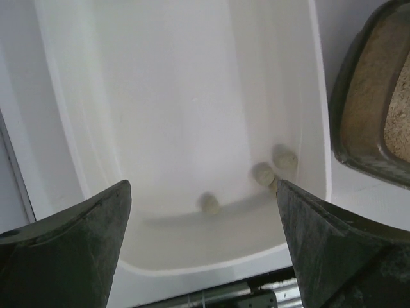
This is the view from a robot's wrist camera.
The white tub at x=84, y=167 lies to the gripper's left.
The forward distance from the fingertips along the approach axis to the white tub at x=84, y=167 is 10.6 cm.
